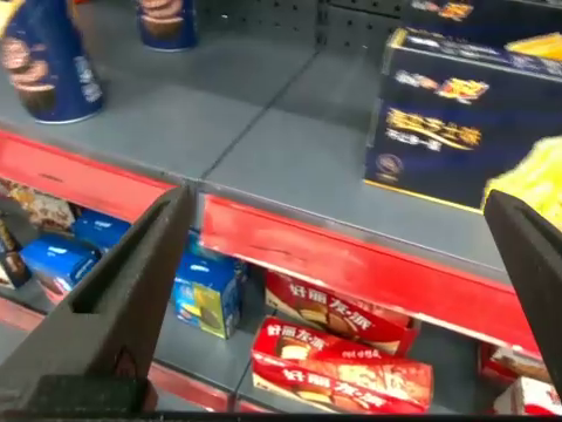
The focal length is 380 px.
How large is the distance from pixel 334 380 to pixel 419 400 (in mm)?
102

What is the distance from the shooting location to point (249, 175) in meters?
0.301

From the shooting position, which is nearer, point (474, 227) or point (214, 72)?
point (474, 227)

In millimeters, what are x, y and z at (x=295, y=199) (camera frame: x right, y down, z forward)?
(12, -8, 284)

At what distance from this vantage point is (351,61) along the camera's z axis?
44.1cm

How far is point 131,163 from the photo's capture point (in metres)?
0.306

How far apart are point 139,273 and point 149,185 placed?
0.736 feet

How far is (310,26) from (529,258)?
45.5cm

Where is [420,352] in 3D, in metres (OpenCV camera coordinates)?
(0.219, 0.221, 0.582)

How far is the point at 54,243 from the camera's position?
598mm

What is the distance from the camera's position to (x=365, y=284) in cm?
27.1

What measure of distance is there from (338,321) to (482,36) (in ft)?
1.357

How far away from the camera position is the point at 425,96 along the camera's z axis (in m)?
0.242

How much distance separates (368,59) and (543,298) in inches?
16.24

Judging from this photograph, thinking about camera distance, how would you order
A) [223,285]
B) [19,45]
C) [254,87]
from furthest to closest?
[223,285], [254,87], [19,45]

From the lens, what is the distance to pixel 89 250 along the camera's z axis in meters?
0.597

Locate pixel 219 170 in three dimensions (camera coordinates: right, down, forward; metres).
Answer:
(-0.047, -0.031, 0.303)

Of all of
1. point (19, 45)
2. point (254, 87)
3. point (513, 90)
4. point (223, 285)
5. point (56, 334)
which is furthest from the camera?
point (223, 285)

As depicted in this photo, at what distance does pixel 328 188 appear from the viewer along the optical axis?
29.4 cm

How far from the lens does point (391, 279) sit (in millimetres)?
263

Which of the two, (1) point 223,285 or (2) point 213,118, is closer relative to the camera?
(2) point 213,118

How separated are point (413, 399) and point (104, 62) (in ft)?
1.678

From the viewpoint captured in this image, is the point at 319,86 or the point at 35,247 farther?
the point at 35,247
